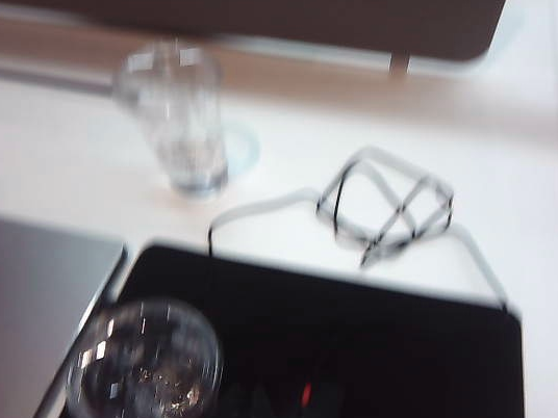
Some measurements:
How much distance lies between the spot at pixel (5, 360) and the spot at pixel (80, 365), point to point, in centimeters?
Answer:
about 15.3 centimeters
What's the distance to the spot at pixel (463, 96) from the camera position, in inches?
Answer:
about 23.4 inches
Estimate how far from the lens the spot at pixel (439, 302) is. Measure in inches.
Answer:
about 16.7 inches
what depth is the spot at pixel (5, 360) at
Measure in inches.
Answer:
about 16.0 inches
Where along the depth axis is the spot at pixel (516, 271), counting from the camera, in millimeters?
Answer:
about 441 millimeters
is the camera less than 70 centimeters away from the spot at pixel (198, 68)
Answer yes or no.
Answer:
yes
